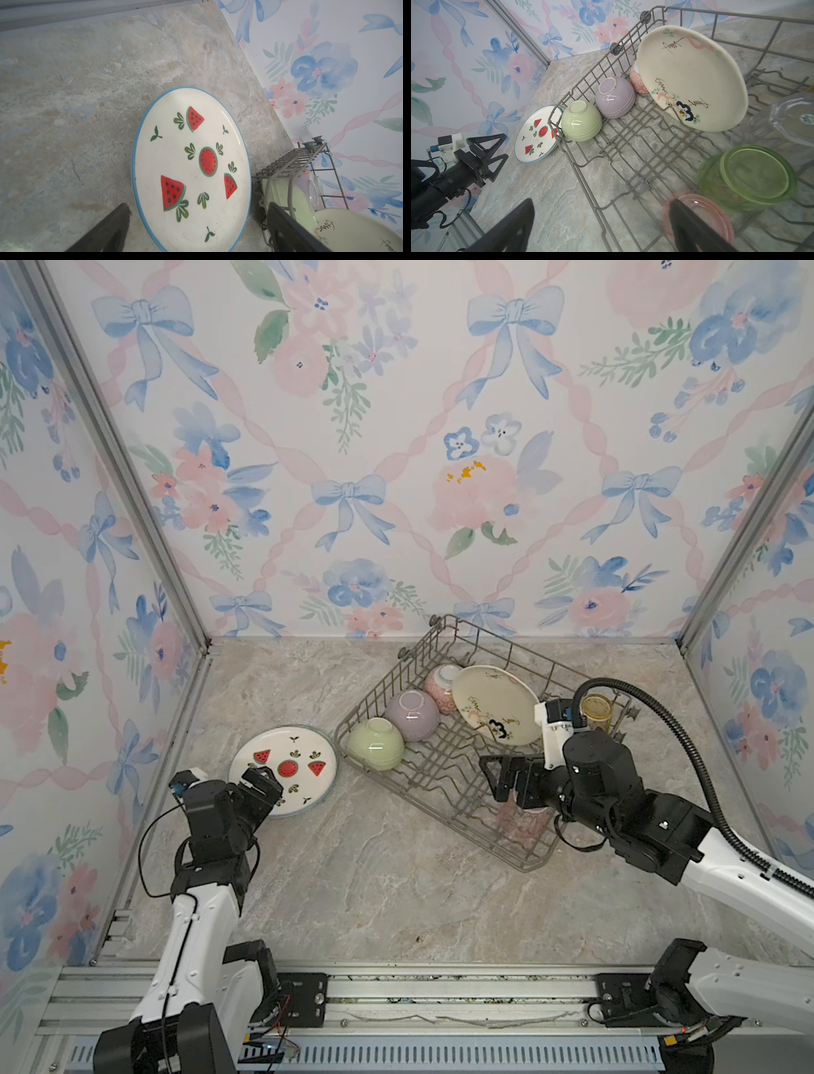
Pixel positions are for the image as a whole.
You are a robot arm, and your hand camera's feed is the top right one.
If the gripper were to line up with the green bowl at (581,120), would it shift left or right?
left

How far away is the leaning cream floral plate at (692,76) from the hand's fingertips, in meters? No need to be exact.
0.24 meters

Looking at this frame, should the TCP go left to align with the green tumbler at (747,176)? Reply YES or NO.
NO

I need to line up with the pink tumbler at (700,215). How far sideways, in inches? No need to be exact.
right by 2 inches

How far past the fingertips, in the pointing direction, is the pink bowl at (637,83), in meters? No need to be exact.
0.32 meters

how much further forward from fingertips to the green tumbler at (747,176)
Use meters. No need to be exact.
0.06 meters

